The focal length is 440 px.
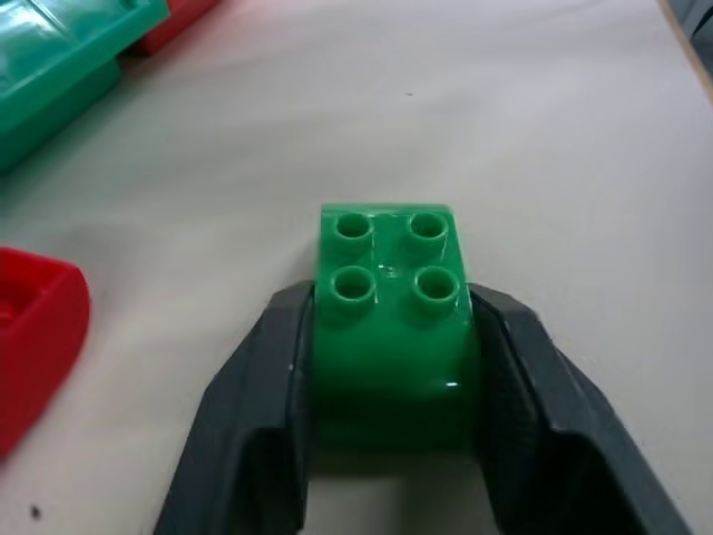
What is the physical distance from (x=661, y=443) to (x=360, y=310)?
0.06m

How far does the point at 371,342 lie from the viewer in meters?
0.07

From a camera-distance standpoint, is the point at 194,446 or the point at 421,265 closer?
the point at 194,446

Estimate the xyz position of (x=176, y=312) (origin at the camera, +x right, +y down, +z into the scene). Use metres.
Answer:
(-0.045, 0.011, 0.110)

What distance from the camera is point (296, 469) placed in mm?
61

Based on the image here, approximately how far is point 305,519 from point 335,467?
0.033ft

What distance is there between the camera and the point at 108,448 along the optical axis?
89 mm

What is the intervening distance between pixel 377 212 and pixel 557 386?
0.169 feet

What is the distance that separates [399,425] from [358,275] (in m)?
0.03

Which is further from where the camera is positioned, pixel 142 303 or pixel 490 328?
pixel 142 303

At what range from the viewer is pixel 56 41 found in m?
0.14

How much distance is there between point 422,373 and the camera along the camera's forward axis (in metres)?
0.07

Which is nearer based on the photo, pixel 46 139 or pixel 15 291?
pixel 15 291

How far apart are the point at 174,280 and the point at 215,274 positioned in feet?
0.04

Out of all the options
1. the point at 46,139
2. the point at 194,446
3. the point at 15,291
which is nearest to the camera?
the point at 194,446

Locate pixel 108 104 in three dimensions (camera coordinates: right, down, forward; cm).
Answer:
(-10.3, -6.9, 18.1)

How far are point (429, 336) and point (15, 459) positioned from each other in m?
0.09

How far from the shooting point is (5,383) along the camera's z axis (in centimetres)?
8.4

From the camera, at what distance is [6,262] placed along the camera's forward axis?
0.10 meters

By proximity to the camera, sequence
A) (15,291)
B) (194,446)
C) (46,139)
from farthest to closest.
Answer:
(46,139) → (15,291) → (194,446)

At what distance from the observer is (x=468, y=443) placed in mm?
77

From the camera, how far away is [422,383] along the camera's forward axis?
7.2 cm

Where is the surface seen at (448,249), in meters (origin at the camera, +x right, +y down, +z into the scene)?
(0.019, -0.004, 0.089)
